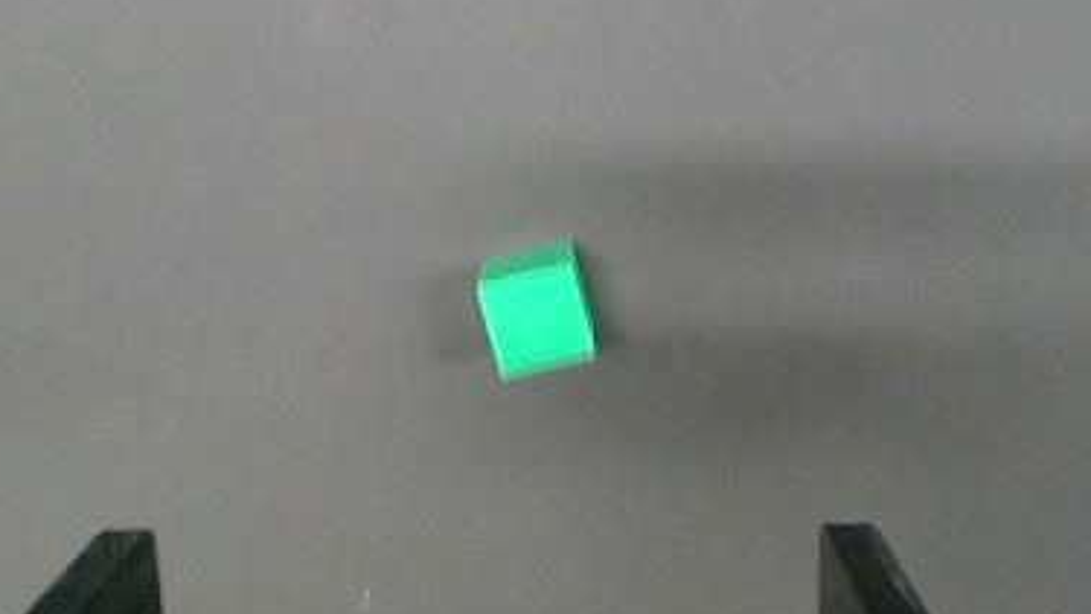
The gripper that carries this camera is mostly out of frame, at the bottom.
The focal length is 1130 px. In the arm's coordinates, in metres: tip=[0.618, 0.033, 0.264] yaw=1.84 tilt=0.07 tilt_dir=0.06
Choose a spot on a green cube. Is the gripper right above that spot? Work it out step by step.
Green cube: at (533, 295)
Spot straight below the gripper: (548, 230)
Error right in the image ≈ -0.005 m
Error up in the image ≈ -0.016 m
Image right, in the arm's axes = (cos(yaw), sin(yaw)) = (cos(1.84), sin(1.84)) = (-0.266, 0.964)
Image up, in the arm's axes = (-sin(yaw), cos(yaw)) = (-0.964, -0.266)
Move = error right * image right + error up * image up = -0.005 * (-0.266, 0.964) + (-0.016) * (-0.964, -0.266) = (0.017, -0.001) m
Target = tip + move = (0.618, 0.033) + (0.017, -0.001) = (0.635, 0.032) m
Length of the move = sqrt(0.017^2 + (-0.001)^2) = 0.017 m
Lined up (within 0.02 m)? 0.017 < 0.02, so yes
